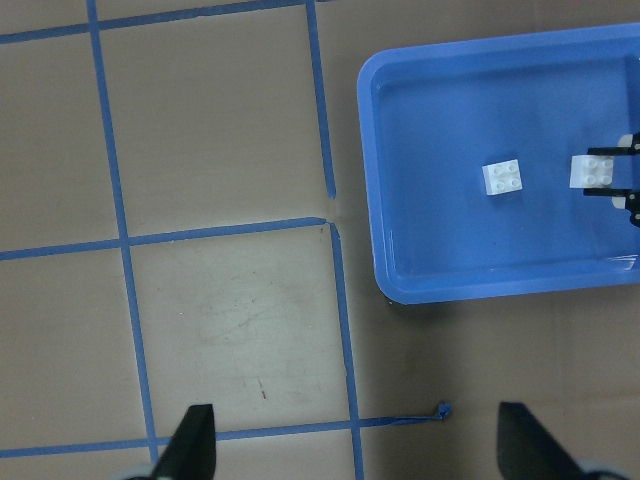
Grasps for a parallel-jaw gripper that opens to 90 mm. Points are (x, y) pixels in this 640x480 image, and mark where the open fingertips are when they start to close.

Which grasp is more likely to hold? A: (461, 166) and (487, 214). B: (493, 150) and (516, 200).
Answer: B

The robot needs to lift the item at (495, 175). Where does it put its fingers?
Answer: [[474, 183], [524, 172]]

